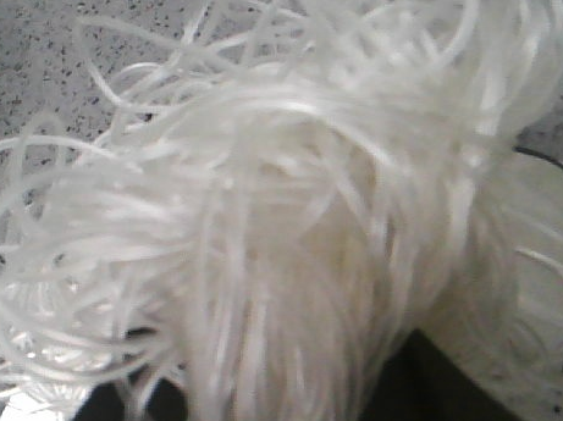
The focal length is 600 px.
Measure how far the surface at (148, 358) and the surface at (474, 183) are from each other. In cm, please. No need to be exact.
7
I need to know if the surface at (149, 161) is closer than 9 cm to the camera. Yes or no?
no
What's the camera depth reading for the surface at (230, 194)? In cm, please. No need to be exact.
10
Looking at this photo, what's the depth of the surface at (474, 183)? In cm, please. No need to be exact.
11
